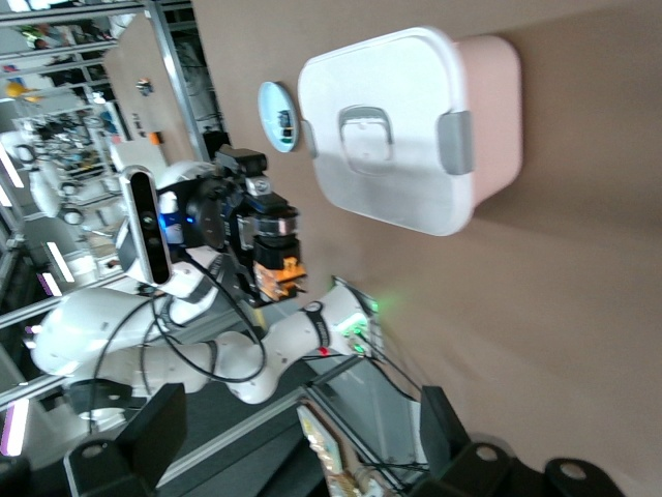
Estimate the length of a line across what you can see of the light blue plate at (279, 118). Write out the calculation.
Real size ≈ 18.1 cm
Opposite edges: (270, 82), (287, 151)
Size in pixels = √((287 − 270)² + (151 − 82)²) = 71 px
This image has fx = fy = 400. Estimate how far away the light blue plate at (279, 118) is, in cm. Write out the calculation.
Distance from the camera = focal length × real size / size in pixels = 400 × 18.1 / 71 = 102.0 cm
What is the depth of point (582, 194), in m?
0.481
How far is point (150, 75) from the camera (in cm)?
236.5
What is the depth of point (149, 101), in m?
2.691
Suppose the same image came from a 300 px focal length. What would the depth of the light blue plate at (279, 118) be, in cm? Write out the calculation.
Distance from the camera = focal length × real size / size in pixels = 300 × 18.1 / 71 = 76.5 cm
